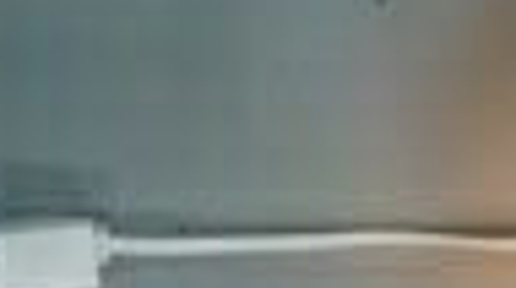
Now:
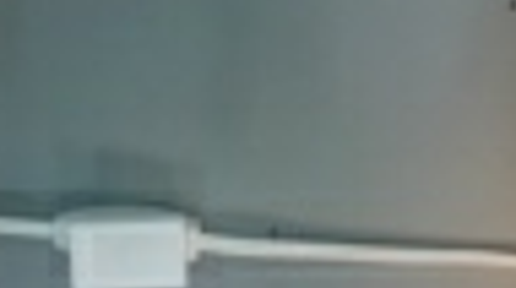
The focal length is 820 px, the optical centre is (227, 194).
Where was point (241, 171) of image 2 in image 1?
[146, 174]
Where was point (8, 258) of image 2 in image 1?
out of view
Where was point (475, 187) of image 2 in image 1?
[367, 173]
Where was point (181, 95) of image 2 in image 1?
[81, 104]
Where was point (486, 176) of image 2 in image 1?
[376, 162]
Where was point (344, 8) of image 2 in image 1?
[228, 11]
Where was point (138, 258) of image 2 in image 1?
[50, 265]
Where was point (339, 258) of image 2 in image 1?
[247, 250]
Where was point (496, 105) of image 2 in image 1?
[379, 95]
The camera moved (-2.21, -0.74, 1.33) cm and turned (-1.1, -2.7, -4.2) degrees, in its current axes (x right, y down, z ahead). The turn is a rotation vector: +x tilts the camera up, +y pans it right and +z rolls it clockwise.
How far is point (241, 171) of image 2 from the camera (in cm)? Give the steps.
Same point in image 1: (146, 174)
Lens distortion: small
Without the rotation = (146, 174) rotated by (1.1, 2.7, 4.2) degrees = (187, 154)
Disparity in x = 187 − 241 = -54 px
Pixels from centre = 187 − 227 = -40 px
Depth = (focal length × move right − pixels from centre × move ahead) ÷ disparity = (820 × (-2.21) − (-40) × 1.33) ÷ (-54) = (-1812.2 − (-53.2)) ÷ (-54) = -1759 ÷ (-54) = 32.6 cm
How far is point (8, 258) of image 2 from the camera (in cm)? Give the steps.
Same point in image 1: out of view, so can't triangulate
Depth ≈ 34.8 cm
